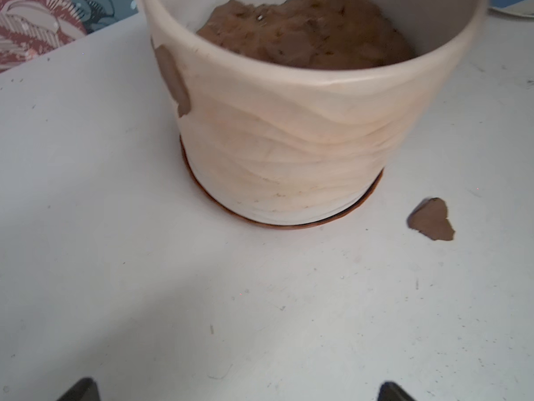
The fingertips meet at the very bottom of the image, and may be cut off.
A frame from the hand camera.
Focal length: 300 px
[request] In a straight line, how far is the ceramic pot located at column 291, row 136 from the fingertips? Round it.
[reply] 5 in.
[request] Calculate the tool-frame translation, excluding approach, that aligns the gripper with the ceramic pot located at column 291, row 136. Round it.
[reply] Right: 1 in, then up: 2 in.
